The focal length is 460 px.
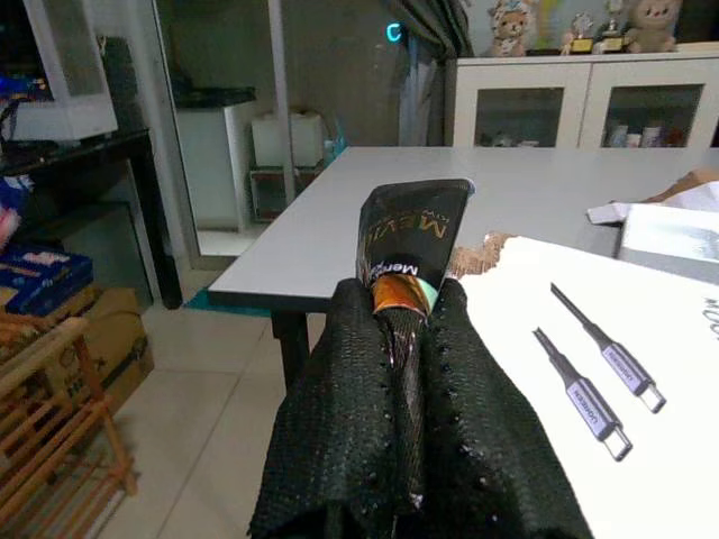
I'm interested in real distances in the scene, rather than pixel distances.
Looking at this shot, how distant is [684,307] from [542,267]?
42 mm

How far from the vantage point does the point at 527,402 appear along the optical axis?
65mm

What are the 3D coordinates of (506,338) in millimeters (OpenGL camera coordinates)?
(43, -21, -131)

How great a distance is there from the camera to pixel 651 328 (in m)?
0.135

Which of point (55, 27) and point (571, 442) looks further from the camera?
point (55, 27)

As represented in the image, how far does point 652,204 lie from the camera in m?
0.549

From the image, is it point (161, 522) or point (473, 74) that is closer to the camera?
point (161, 522)

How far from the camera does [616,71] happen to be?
1.197m

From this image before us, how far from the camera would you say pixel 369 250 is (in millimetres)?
103

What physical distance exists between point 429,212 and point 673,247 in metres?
0.418

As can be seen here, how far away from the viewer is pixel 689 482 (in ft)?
0.349

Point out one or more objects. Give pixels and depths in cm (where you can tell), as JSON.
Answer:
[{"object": "white cable package", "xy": [597, 392]}, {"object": "dark sachet", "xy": [407, 253], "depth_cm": 9.4}]

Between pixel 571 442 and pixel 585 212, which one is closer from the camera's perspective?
pixel 571 442

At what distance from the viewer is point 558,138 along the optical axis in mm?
1290

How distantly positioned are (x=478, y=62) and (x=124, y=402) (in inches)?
52.38

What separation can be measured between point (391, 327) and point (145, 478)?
46.73 inches

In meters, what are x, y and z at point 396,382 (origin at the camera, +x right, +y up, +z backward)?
(0.006, -0.018, -0.070)

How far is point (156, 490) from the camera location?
1018 millimetres
